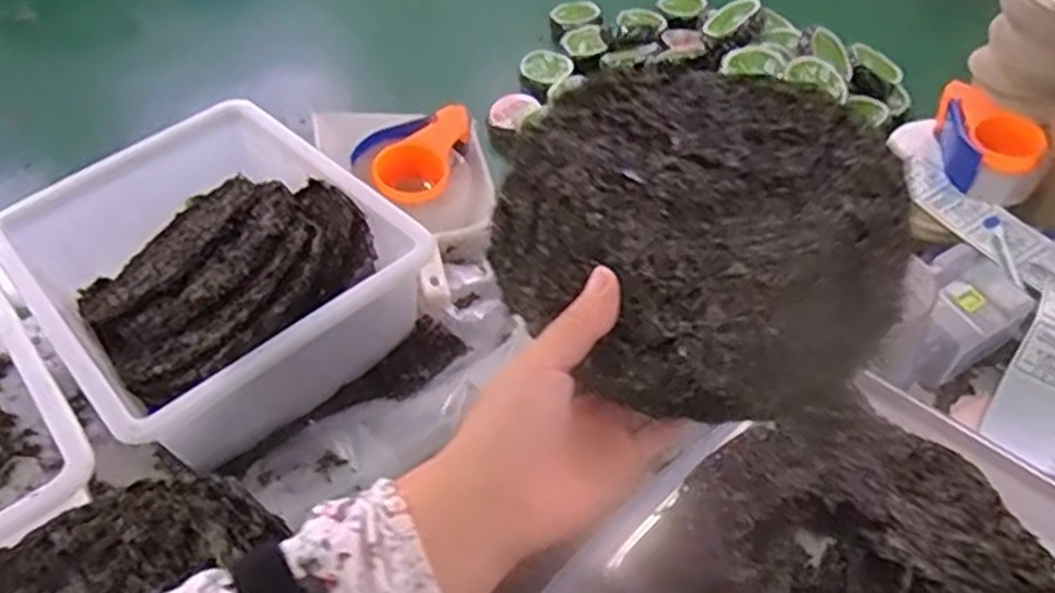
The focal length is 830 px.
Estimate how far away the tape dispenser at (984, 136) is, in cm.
98.1
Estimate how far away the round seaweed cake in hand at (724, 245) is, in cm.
39.5
